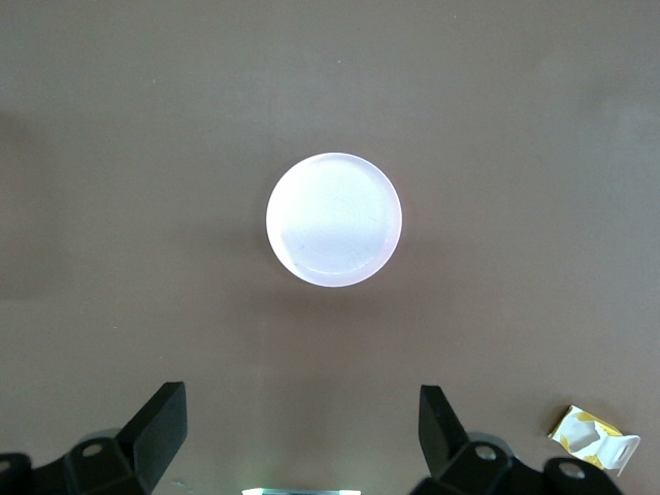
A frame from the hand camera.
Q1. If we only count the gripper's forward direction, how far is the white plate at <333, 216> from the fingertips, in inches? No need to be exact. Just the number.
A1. 16

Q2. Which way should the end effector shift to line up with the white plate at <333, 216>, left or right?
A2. right

